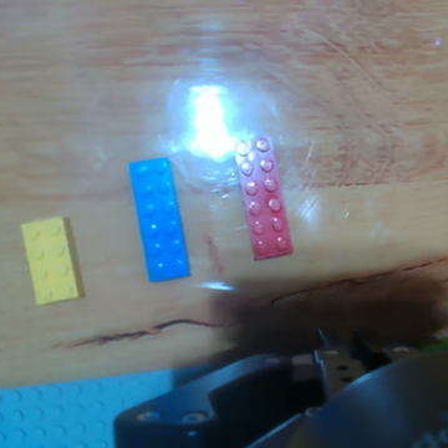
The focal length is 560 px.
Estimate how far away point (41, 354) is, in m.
0.23
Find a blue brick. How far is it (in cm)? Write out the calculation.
Position in the image: (154, 198)
Endpoints: (148, 159), (170, 279)
Apparent size = sqrt((170 - 148)**2 + (279 - 159)**2) = 122 px
Physical size ~ 4.8 cm
Distance from the camera = focal length * physical size / apparent size = 560 * 4.8 / 122 = 22.0 cm
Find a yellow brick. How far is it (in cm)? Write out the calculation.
Position in the image: (46, 242)
Endpoints: (43, 221), (59, 300)
Apparent size = sqrt((59 - 43)**2 + (300 - 221)**2) = 81 px
Physical size ~ 3.2 cm
Distance from the camera = focal length * physical size / apparent size = 560 * 3.2 / 81 = 22.1 cm
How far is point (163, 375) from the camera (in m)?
0.23
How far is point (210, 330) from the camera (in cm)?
23.5
